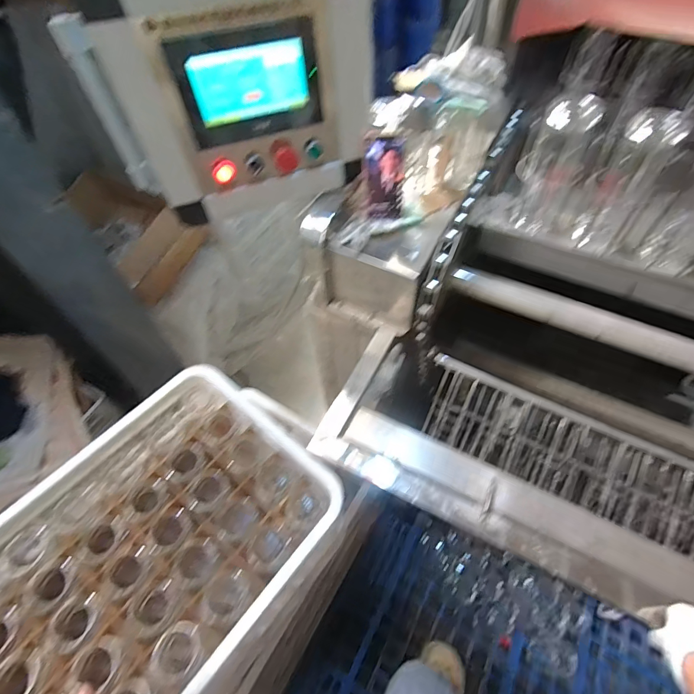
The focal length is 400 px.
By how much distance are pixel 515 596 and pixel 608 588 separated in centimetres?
58.5

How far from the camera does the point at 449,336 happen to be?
1.184 meters

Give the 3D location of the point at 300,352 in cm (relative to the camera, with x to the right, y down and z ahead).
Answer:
(-22.0, 1.3, 198.6)

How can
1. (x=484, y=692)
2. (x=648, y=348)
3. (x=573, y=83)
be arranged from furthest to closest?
(x=484, y=692)
(x=573, y=83)
(x=648, y=348)

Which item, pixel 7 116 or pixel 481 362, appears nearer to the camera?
pixel 7 116

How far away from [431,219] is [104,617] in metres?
0.865

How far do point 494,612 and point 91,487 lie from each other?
1056 millimetres

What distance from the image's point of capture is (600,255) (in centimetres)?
65.5

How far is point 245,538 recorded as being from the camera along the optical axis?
0.717m

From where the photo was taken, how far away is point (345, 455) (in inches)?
27.97

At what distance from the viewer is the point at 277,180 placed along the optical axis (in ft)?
2.269

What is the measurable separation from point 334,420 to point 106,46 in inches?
24.92

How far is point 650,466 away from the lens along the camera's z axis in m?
0.774

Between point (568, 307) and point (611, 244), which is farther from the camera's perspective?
point (568, 307)

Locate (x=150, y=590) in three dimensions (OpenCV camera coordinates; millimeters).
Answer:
(-304, 376, 683)

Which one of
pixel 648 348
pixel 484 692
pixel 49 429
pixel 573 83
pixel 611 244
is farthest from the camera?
pixel 49 429

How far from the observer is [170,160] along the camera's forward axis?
621 millimetres

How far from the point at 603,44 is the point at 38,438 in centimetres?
190.8

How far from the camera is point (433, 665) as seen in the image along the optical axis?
1.155 m

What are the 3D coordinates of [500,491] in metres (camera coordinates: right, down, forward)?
(0.247, 0.224, 0.645)

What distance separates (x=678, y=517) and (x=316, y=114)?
0.999m

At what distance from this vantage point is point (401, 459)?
0.714 metres
